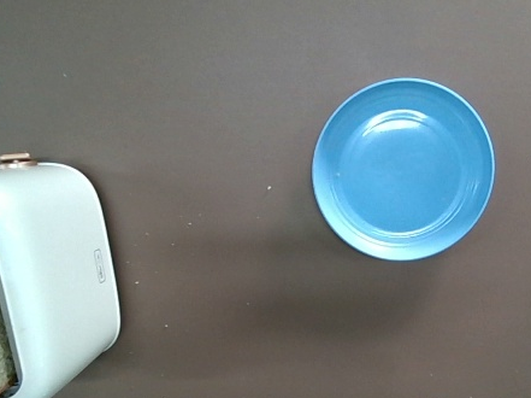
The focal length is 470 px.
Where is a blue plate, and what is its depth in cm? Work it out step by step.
Position in the image: (403, 153)
Edge pixels: (313, 169), (494, 169)
Size in pixels = 494 - 313 = 181 px
Physical size ≈ 19.7 cm
Distance = focal length × physical size / size in pixels = 470 × 19.7 / 181 = 51.2 cm
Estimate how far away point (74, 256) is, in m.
0.47
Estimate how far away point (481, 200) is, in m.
0.52
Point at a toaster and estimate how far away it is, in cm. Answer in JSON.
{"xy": [23, 218], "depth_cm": 40.3}
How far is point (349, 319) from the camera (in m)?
0.57
